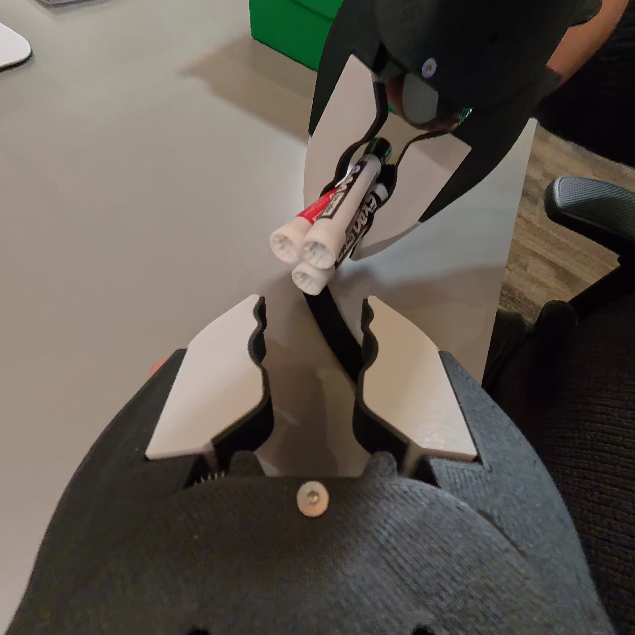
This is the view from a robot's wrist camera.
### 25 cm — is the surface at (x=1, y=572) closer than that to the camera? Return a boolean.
true

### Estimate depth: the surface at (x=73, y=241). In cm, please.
About 17.8 cm from the camera.

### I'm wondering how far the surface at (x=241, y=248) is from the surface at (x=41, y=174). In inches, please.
It's about 5.9 in.

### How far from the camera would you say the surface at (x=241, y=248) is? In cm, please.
It's 20.6 cm away.

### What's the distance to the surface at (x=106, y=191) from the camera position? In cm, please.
19.9 cm or so.

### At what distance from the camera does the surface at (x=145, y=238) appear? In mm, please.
Roughly 191 mm from the viewpoint.

